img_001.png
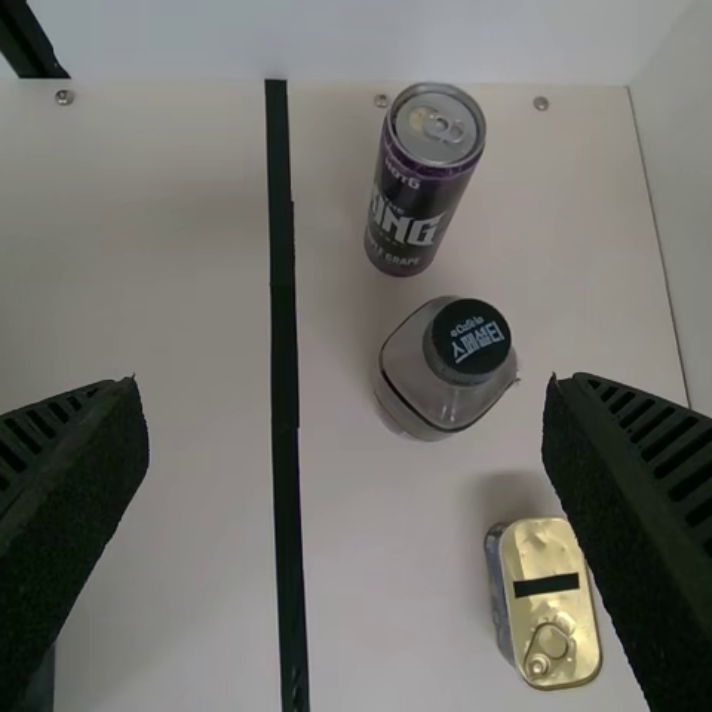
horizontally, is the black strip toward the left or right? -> left
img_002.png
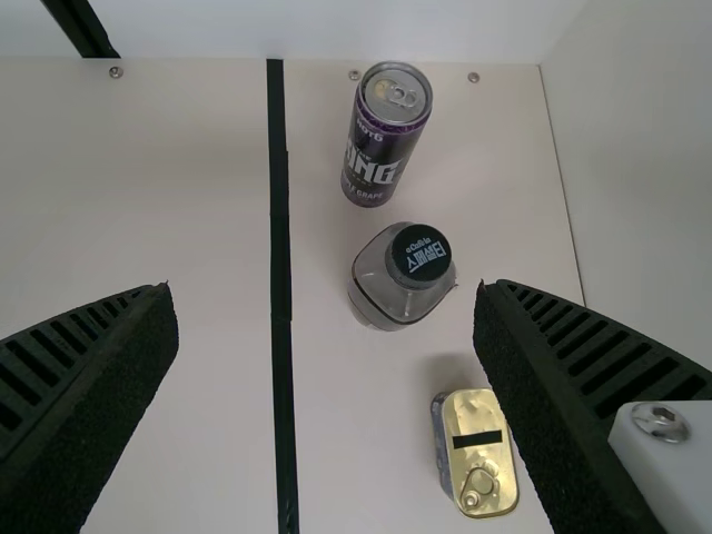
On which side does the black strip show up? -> left
